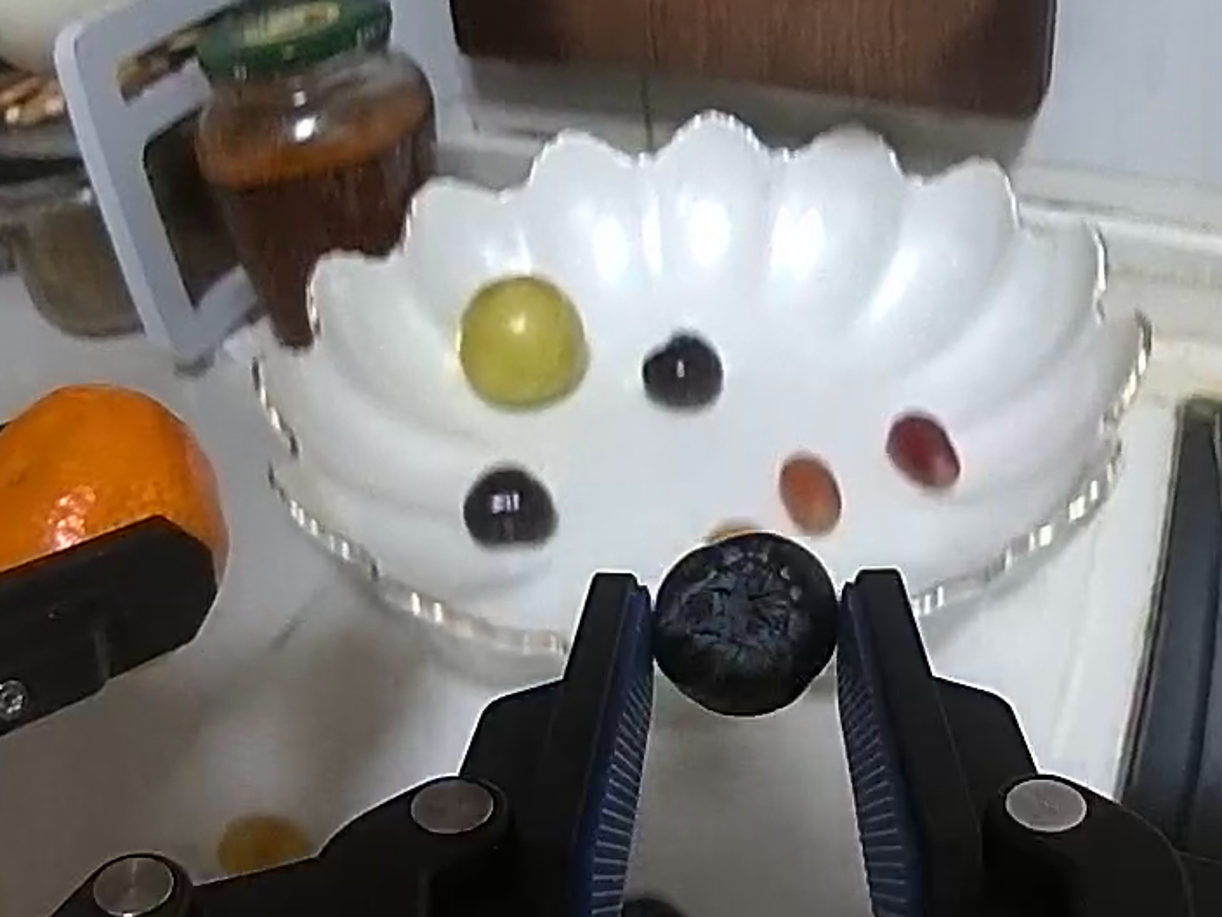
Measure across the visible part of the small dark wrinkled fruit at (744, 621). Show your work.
Physical span ≈ 2.2 cm
Edges: (744, 534), (744, 718)
Apparent span = 718 − 534 = 184 px
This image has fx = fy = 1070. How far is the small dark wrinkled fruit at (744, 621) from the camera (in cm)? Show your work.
Depth = focal length × physical span ÷ apparent span = 1070 × 2.2 ÷ 184 = 12.8 cm
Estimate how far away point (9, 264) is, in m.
0.565
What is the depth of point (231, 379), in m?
0.446
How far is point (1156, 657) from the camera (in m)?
0.292
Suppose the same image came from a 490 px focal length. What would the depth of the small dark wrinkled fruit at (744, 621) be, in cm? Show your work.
Depth = focal length × physical span ÷ apparent span = 490 × 2.2 ÷ 184 = 5.9 cm
